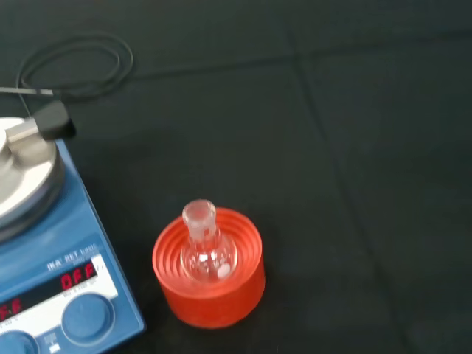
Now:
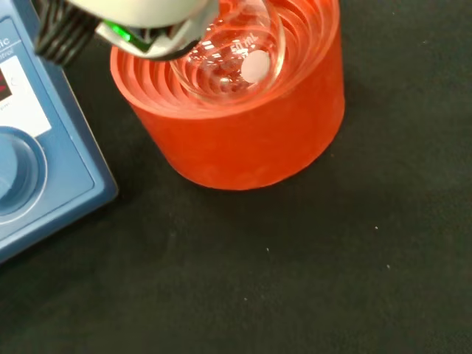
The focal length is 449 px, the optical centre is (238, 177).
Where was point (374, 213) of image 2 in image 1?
[277, 343]
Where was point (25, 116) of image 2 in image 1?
[104, 287]
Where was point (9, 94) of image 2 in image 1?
[96, 274]
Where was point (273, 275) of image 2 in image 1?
out of view
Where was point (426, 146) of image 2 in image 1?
[302, 308]
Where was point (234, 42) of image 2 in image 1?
[213, 259]
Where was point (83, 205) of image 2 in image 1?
[132, 336]
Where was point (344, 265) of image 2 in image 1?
out of view
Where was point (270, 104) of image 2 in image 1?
[230, 292]
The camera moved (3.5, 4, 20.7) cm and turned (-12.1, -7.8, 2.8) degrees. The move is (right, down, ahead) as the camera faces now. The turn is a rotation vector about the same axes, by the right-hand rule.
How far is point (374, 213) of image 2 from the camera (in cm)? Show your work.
Match in image 1: (277, 343)
Lens distortion: small
With the camera's turn undone = (277, 343) rotated by (12.1, 7.8, -2.8) degrees = (342, 240)
Disparity in x = 342 - 374 = -32 px
Pixels from centre = 342 - 238 = 104 px
Depth = (focal length · move right - pixels from centre · move ahead) / disparity = (449 · 3.5 - 104 · 20.7) / (-32) = (1571.5 - 2152.8) / (-32) = -581.3 / (-32) = 18.2 cm
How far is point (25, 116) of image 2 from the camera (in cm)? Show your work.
Match in image 1: (104, 287)
Lens distortion: small
With the camera's turn undone = (104, 287) rotated by (12.1, 7.8, -2.8) degrees = (174, 193)
Disparity in x = 174 - 25 = 149 px
Pixels from centre = 174 - 238 = -64 px
Depth = (focal length · move right - pixels from centre · move ahead) / disparity = (449 · 3.5 - (-64) · 20.7) / 149 = (1571.5 - (-1324.8)) / 149 = 2896.3 / 149 = 19.4 cm
